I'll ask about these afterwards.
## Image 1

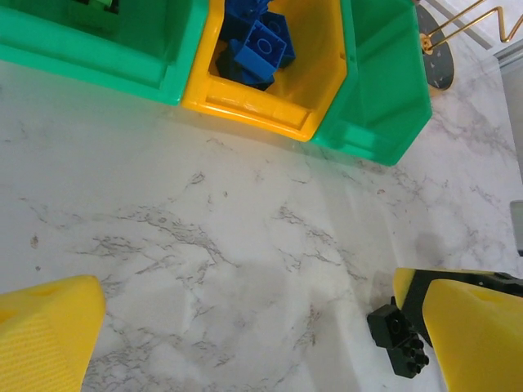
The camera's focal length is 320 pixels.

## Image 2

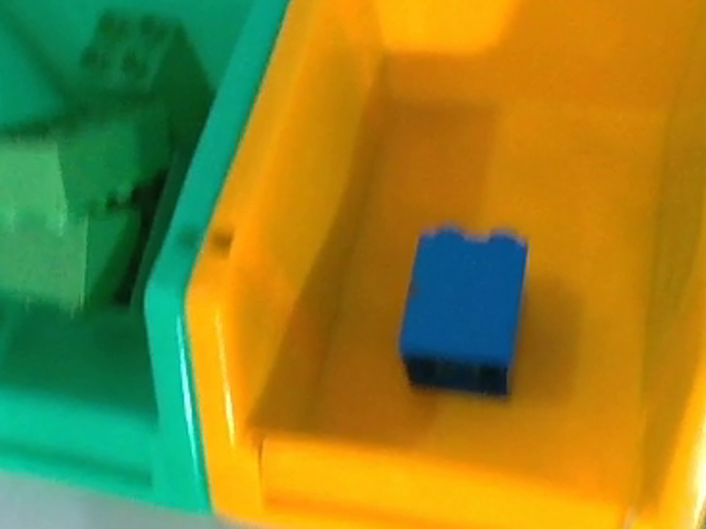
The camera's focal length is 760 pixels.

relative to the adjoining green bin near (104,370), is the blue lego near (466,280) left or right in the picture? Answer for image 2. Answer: right
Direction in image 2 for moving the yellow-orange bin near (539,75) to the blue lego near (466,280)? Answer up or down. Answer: down
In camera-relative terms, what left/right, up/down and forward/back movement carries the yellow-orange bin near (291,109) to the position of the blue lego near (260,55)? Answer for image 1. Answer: left 1.0 in / up 1.5 in / back 0.7 in
